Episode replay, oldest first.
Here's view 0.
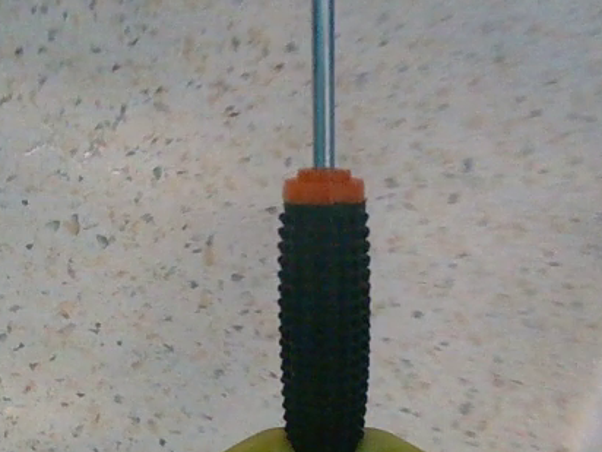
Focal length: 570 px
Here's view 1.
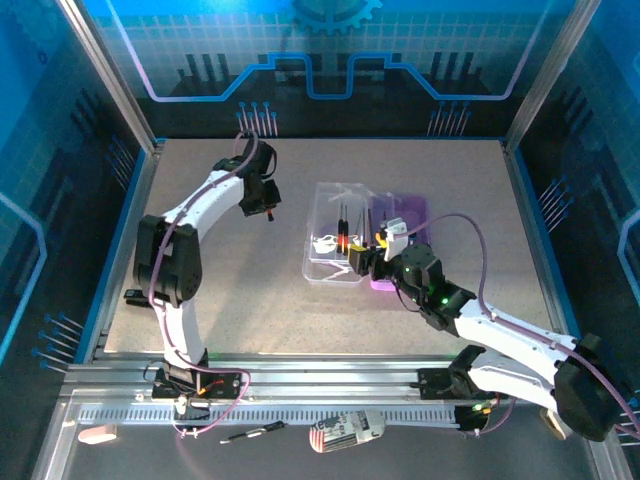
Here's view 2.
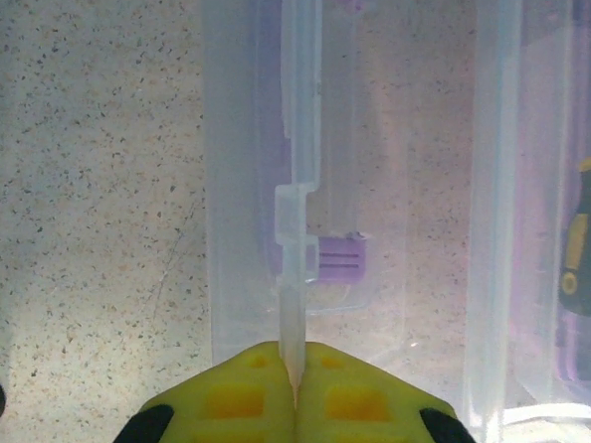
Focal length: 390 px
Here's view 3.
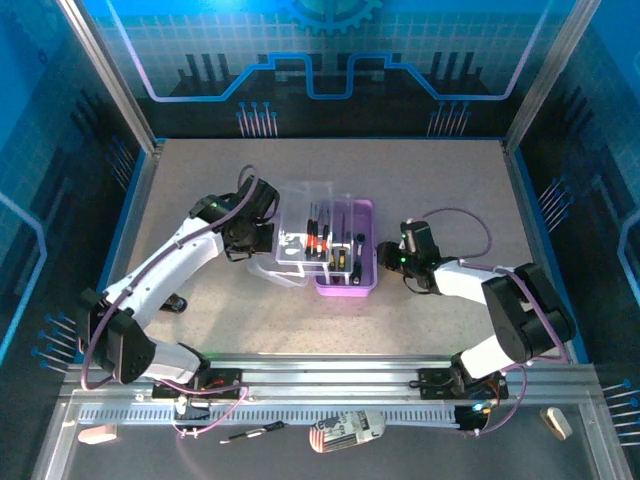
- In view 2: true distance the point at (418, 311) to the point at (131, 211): 19.7 cm
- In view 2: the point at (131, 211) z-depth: 24.7 cm
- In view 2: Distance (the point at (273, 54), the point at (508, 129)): 15.5 cm
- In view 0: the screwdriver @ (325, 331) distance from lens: 7.7 cm
